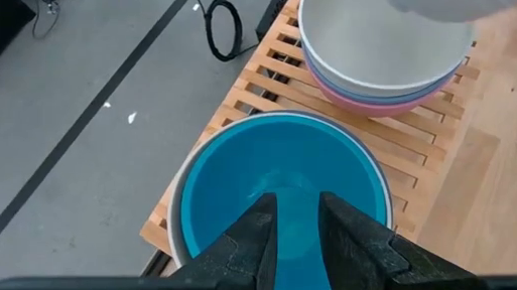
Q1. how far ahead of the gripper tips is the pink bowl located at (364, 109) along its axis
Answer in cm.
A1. 19.7 centimeters

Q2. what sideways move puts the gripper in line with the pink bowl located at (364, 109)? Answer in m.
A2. Right: 0.072 meters

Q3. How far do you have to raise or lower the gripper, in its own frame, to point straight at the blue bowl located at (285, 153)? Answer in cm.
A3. Down: 5.0 centimeters

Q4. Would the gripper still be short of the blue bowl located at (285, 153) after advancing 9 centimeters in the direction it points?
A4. Yes

